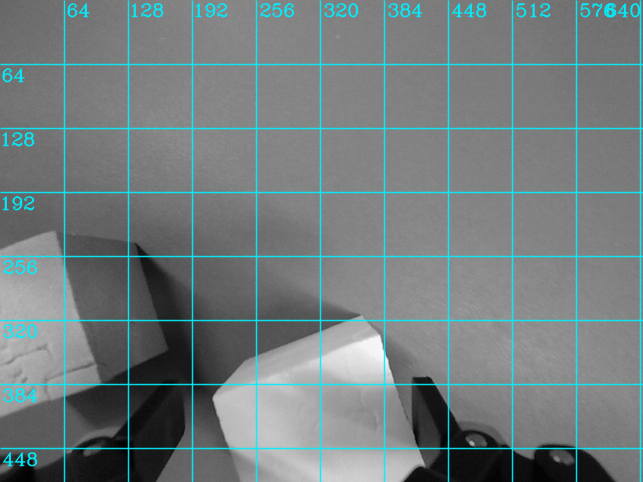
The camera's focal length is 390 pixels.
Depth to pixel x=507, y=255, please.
7.7 inches
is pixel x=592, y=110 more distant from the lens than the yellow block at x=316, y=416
Yes
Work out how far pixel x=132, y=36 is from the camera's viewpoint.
8.2 inches
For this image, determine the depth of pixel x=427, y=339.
7.7 inches
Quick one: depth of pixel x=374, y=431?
5.3 inches
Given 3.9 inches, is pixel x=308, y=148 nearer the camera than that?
No
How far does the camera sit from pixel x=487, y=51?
8.0 inches
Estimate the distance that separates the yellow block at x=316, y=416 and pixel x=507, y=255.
5.0 inches
